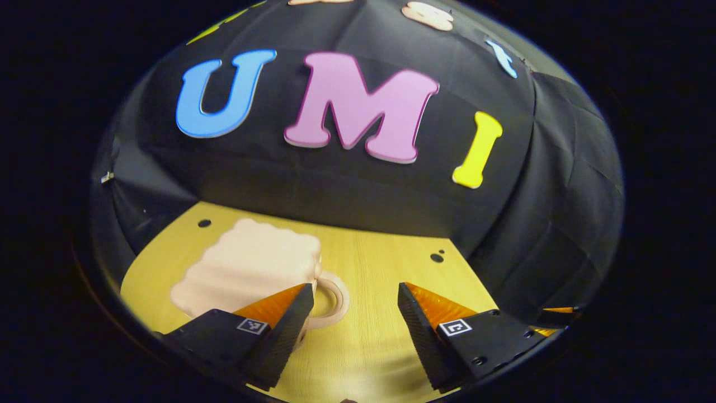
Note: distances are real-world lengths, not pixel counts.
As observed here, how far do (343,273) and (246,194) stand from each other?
406 mm

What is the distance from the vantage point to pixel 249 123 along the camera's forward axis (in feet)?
1.163

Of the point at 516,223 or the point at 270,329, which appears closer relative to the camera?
the point at 270,329

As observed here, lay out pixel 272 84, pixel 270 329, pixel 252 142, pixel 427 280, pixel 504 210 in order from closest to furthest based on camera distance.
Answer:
1. pixel 270 329
2. pixel 272 84
3. pixel 252 142
4. pixel 427 280
5. pixel 504 210

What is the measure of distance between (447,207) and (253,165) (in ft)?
2.088

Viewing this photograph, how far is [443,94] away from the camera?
1.155 feet

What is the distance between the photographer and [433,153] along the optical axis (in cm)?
45.7

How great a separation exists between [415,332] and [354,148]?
43.9cm

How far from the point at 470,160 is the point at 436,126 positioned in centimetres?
17.9

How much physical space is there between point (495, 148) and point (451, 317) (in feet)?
2.066

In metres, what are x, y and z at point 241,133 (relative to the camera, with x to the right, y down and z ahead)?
(-0.320, -0.216, 0.365)

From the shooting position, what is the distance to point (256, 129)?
1.203 ft

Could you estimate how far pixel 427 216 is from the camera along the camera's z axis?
1.974 feet

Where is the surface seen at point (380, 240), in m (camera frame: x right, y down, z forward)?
(0.064, 0.141, 0.628)

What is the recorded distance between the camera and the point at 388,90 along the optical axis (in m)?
0.343

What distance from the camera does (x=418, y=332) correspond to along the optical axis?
3.11 inches

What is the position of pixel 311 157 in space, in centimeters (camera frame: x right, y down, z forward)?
(-12.9, -14.1, 43.9)

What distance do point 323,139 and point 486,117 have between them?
493mm

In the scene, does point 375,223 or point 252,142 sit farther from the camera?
point 375,223

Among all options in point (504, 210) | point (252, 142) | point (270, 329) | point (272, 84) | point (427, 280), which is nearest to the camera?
point (270, 329)

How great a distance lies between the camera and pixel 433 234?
26.15 inches

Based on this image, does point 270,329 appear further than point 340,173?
No

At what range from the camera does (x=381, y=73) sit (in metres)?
0.313
